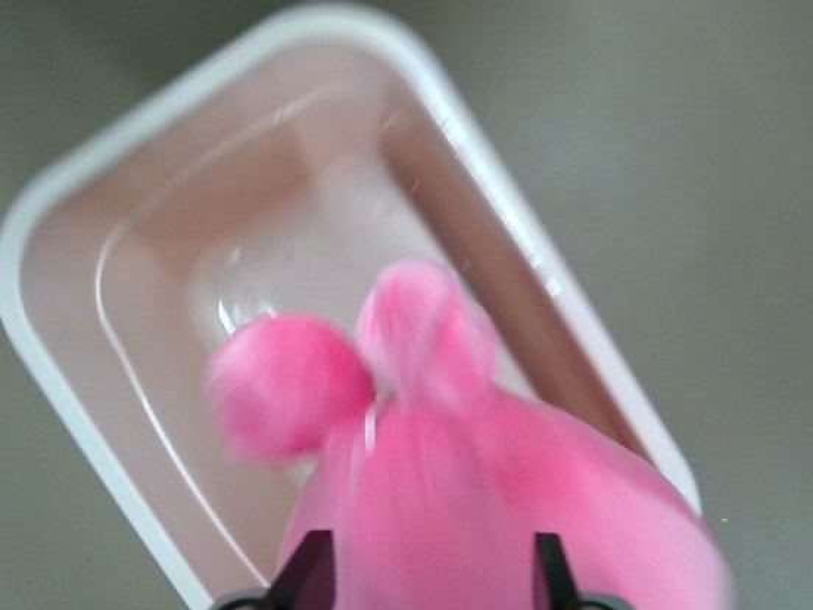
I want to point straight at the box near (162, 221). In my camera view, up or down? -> Go up.
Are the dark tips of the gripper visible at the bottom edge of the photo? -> Yes, two dark gripper tips show at the bottom edge.
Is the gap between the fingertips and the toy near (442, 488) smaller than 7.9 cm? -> Yes
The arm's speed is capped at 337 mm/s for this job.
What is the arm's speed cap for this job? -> The arm's speed is capped at 337 mm/s.
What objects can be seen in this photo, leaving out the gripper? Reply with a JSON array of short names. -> ["soft pink object with rounded lobes", "white plastic bin"]
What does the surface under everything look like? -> It is a plain, smooth grey surface.
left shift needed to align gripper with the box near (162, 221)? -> Yes
